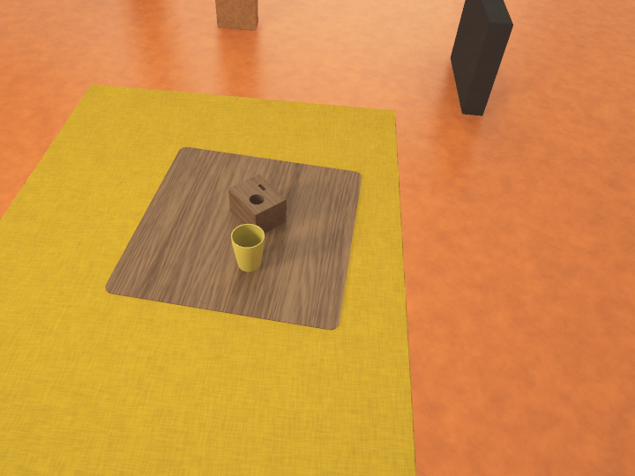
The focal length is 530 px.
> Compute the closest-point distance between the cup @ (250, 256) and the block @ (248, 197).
3 cm
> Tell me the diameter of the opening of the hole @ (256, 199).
3 cm
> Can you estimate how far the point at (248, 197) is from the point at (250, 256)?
13 cm
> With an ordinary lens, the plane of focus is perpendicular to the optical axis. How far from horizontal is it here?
43 degrees
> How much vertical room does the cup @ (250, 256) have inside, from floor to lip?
7 cm
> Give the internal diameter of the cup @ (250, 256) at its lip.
5 cm
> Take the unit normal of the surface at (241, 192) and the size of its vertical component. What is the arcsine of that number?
89 degrees
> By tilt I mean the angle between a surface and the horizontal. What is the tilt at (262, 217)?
89 degrees
